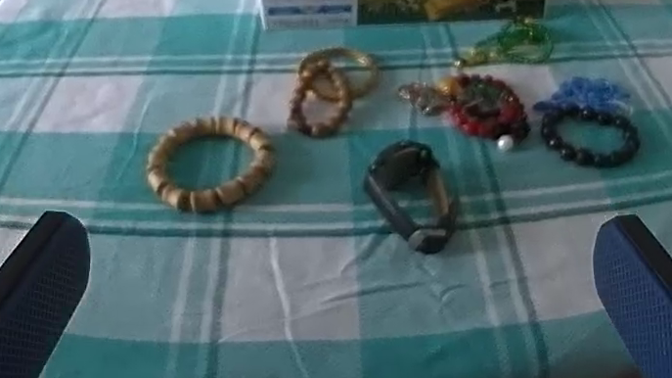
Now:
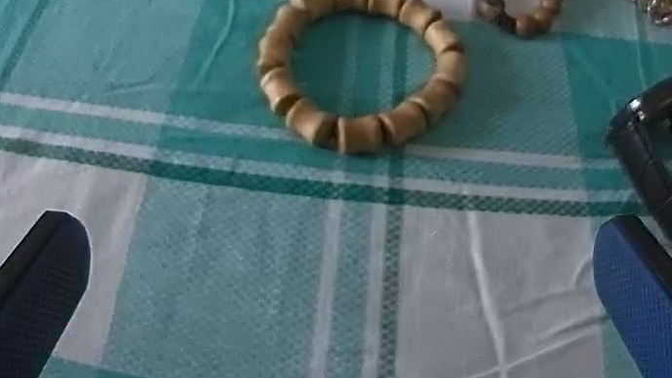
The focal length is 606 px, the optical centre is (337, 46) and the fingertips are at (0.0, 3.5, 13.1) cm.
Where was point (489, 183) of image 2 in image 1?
[286, 222]
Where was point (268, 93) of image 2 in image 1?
[152, 184]
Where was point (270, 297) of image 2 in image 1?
[152, 288]
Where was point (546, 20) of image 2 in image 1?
[335, 125]
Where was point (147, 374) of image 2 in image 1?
[82, 332]
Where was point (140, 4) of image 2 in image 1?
[80, 143]
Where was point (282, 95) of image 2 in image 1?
[159, 183]
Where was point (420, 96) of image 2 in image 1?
[240, 176]
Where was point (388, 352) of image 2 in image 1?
[218, 313]
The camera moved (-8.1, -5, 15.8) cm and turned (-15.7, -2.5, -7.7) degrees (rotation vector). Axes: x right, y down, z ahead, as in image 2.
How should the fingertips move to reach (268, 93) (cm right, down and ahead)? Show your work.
In image 1: (152, 184)
Lens distortion: too large to triangulate
Estimated depth ≈ 23.4 cm
Right of the camera = (x - centre x) × depth / focal length = (268 - 337) × 23.4 / 606 = -2.7 cm
Down from the camera = (y - centre y) × depth / focal length = (93 - 46) × 23.4 / 606 = 1.8 cm
Offset = (right, down, depth) - fingertips = (-2.7, 1.8, 23.4) - (0.0, 3.5, 13.1) = (-2.7, -1.7, 10.3) cm
Would the fingertips close on that exact spot? no
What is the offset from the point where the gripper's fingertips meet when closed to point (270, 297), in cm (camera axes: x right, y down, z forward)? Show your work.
In image 1: (152, 288)
Lens distortion: too large to triangulate
Estimated depth ≈ 18.9 cm
Right of the camera ≈ -2.2 cm
Down from the camera ≈ 8.4 cm
Offset = (right, down, depth) - fingertips = (-2.2, 8.4, 18.9) - (0.0, 3.5, 13.1) = (-2.2, 4.9, 5.8) cm
Would the fingertips close on that exact spot? no
